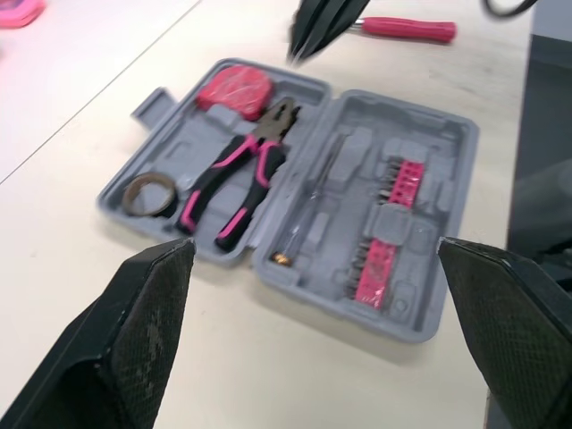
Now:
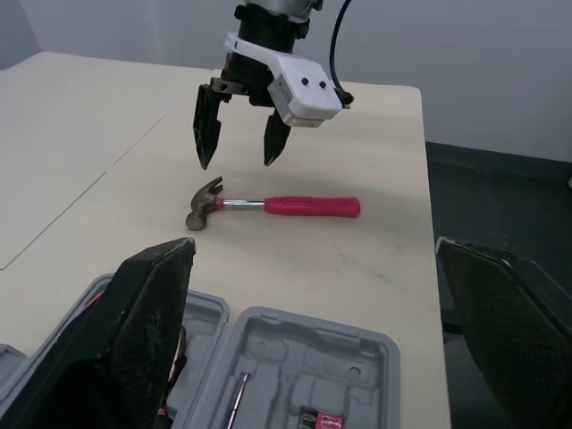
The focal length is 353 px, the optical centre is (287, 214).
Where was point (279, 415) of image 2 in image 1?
[371, 160]
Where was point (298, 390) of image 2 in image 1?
[388, 145]
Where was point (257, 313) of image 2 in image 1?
[357, 94]
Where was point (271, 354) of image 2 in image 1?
[365, 126]
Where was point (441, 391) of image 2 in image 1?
[509, 171]
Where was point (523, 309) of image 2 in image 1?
on the gripper
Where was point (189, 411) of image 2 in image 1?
[300, 148]
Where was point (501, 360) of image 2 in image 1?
on the gripper
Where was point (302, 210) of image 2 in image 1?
[399, 31]
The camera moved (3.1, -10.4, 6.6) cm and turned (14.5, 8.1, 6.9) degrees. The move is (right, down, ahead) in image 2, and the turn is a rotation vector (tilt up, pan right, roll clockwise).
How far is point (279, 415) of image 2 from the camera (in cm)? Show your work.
Same point in image 1: (371, 160)
Lens distortion: small
Corrected for the turn = (371, 160) rotated by (-14.5, -8.1, -6.9) degrees = (317, 244)
Shift in y = 244 - 415 = -171 px
Pixels from centre = 244 - 214 = 30 px
Depth = (focal length * move down - pixels from centre * move ahead) / shift = (353 * (-10.4) - 30 * 6.6) / (-171) = (-3671.2 - 198) / (-171) = -3869.2 / (-171) = 22.6 cm
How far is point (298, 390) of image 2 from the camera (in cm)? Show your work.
Same point in image 1: (388, 145)
Lens distortion: small
Corrected for the turn = (388, 145) rotated by (-14.5, -8.1, -6.9) degrees = (331, 228)
Shift in y = 228 - 390 = -162 px
Pixels from centre = 228 - 214 = 14 px
Depth = (focal length * move down - pixels from centre * move ahead) / shift = (353 * (-10.4) - 14 * 6.6) / (-162) = (-3671.2 - 92.4) / (-162) = -3763.6 / (-162) = 23.2 cm
